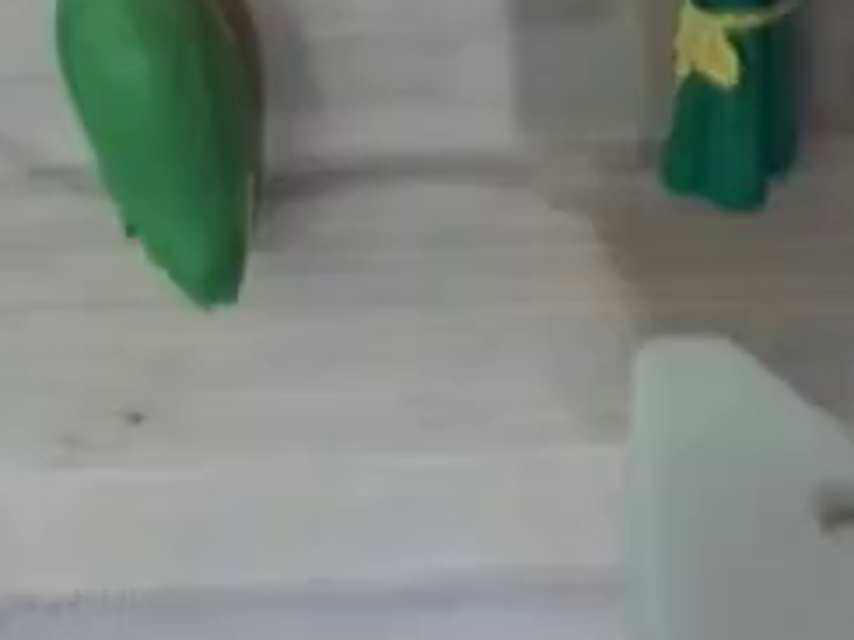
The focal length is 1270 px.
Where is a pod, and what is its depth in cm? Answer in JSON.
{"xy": [155, 85], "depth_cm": 24.8}
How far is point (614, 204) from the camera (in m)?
0.301
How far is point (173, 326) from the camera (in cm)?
31.1
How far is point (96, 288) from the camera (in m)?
0.305
